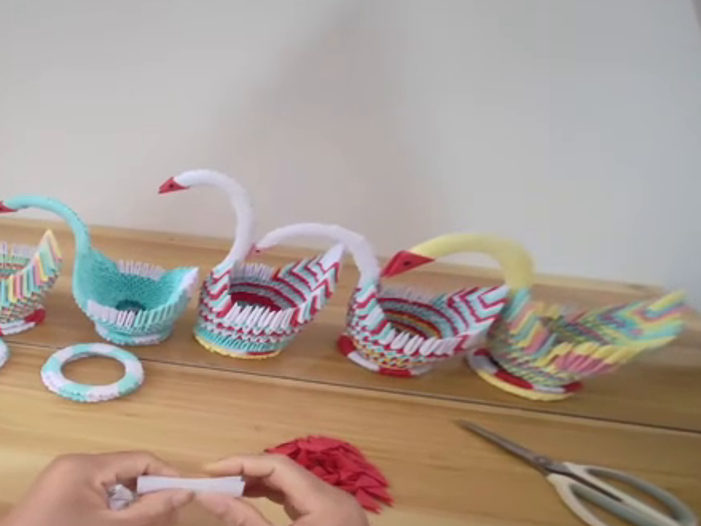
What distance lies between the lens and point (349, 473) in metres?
0.412

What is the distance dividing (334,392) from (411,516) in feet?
0.549

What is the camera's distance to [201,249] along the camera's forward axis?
0.757m

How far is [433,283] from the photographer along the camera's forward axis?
0.704 meters

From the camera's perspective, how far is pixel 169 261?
2.452 feet

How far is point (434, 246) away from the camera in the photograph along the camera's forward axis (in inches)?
21.47

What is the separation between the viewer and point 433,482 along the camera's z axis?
450 millimetres

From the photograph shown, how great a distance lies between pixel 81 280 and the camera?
457 millimetres

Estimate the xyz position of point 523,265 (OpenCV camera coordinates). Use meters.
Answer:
(0.139, 0.009, 0.580)

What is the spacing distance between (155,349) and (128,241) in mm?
254

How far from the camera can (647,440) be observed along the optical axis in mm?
600

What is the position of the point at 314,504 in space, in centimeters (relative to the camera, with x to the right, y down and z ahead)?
(-1.0, 16.2, 25.7)

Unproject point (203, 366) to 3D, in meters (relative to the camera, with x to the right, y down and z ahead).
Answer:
(-0.136, 0.138, 0.519)

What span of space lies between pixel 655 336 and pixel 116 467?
534 millimetres

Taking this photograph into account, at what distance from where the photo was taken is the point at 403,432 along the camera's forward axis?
500 mm
